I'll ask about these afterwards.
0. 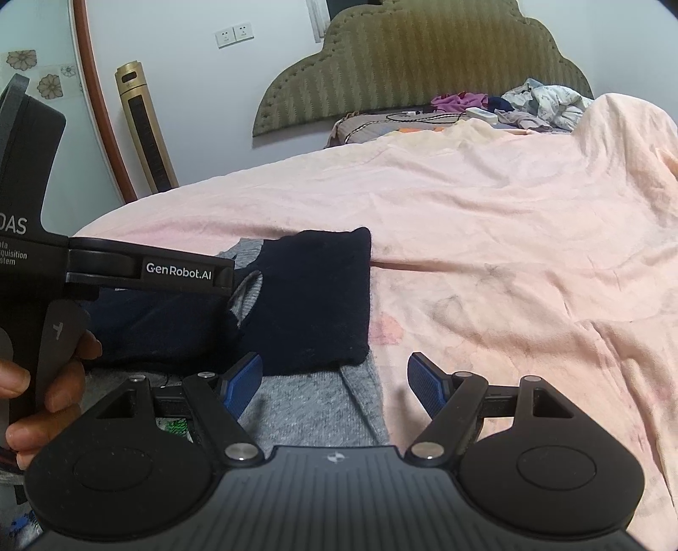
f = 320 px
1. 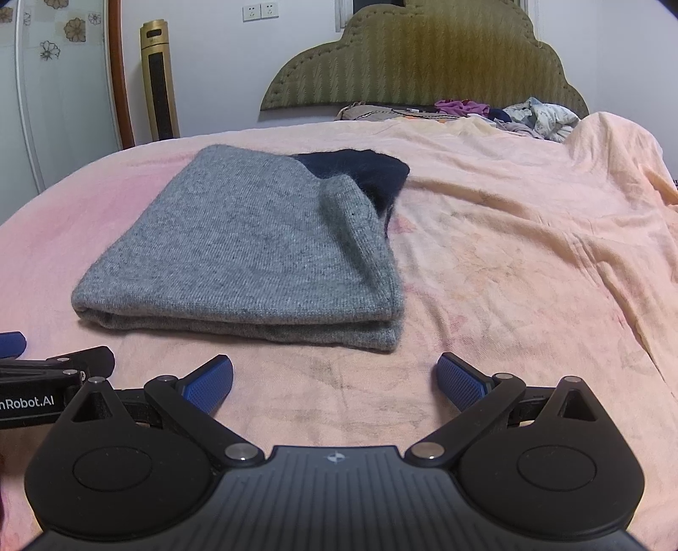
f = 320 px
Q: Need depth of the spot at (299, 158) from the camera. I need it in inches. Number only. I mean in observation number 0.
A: 26.2
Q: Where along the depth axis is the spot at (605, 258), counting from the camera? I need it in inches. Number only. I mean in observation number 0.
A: 7.9
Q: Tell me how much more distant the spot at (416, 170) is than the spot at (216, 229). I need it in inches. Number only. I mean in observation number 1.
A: 6.3
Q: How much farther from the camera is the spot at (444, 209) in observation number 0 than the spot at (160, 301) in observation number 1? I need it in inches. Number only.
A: 6.9
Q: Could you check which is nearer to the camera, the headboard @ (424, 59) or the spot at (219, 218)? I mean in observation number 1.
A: spot at (219, 218)
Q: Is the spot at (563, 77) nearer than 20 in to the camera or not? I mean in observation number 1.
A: No
